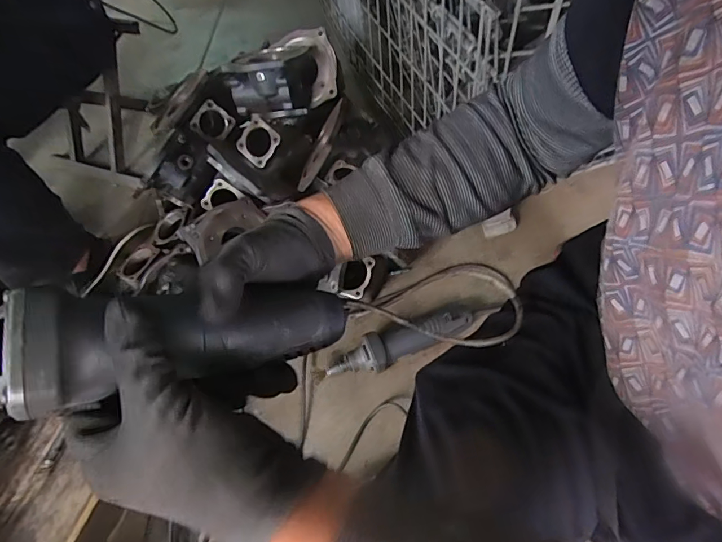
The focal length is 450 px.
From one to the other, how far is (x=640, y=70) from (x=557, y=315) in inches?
8.51

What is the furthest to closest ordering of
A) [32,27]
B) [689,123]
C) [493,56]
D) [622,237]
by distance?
[32,27] → [493,56] → [622,237] → [689,123]

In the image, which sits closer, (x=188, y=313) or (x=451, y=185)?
(x=188, y=313)

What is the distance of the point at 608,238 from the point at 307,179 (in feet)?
1.95

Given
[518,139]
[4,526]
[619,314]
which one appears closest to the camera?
[619,314]

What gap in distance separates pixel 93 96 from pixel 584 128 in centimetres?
103.8

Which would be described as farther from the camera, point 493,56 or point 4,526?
point 4,526

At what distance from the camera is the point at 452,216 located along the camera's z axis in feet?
1.31

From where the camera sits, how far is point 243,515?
8.64 inches

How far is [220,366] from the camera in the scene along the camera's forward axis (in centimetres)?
30.1

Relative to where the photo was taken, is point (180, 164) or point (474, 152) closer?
point (474, 152)

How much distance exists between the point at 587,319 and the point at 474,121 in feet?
0.65

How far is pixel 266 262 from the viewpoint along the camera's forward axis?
0.33m

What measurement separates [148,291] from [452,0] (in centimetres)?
68.2

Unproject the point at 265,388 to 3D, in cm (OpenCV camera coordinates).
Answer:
(-6.6, 8.2, 32.2)

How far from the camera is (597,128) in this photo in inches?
12.68

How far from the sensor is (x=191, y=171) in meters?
0.85

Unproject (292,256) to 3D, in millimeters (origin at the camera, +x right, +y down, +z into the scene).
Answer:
(-51, -11, 342)

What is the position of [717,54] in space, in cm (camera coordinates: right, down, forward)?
(16.4, -9.9, 19.4)

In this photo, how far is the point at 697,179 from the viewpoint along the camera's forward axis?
0.693ft

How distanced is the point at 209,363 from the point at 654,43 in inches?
12.53

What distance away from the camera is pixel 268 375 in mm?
322

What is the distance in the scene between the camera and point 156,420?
0.770ft
